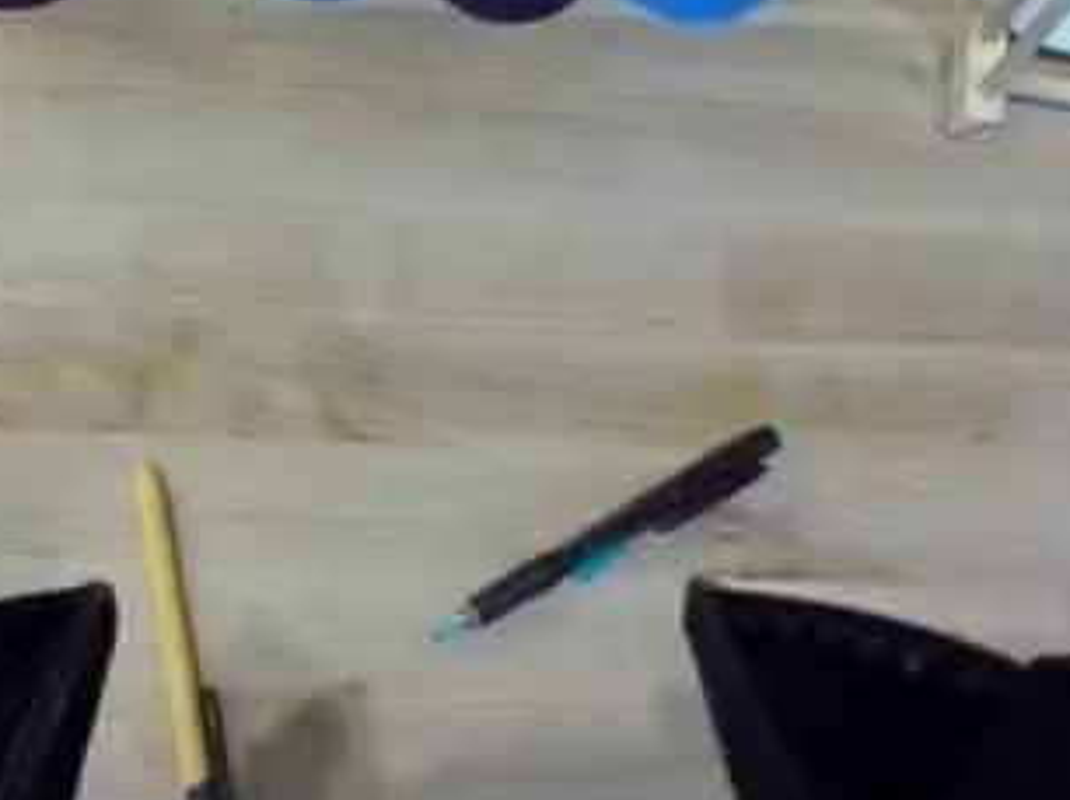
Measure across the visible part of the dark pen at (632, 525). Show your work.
Physical size ≈ 14.2 cm
Edge pixels: (439, 642), (781, 437)
Size in pixels = √((781 − 439)² + (642 − 437)²) = 399 px
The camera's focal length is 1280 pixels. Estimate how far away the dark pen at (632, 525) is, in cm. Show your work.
Depth = focal length × physical size ÷ size in pixels = 1280 × 14.2 ÷ 399 = 45.6 cm
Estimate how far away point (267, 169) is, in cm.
48.8
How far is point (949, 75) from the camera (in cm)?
50.7
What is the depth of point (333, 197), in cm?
48.6
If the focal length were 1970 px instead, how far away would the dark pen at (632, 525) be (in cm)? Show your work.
Depth = focal length × physical size ÷ size in pixels = 1970 × 14.2 ÷ 399 = 70.1 cm
